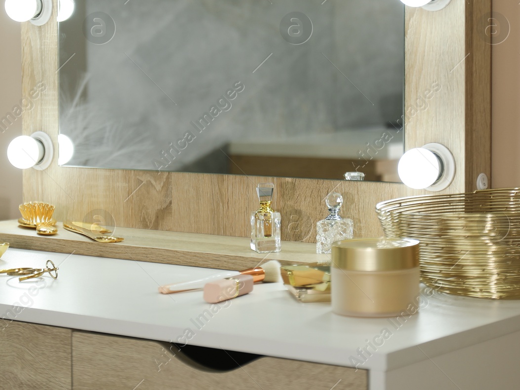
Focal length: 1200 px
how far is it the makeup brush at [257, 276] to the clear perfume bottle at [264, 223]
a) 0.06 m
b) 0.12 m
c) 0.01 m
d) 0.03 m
b)
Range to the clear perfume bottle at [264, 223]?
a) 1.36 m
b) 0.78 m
a)
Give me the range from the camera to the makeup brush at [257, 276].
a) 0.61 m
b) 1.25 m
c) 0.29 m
b)
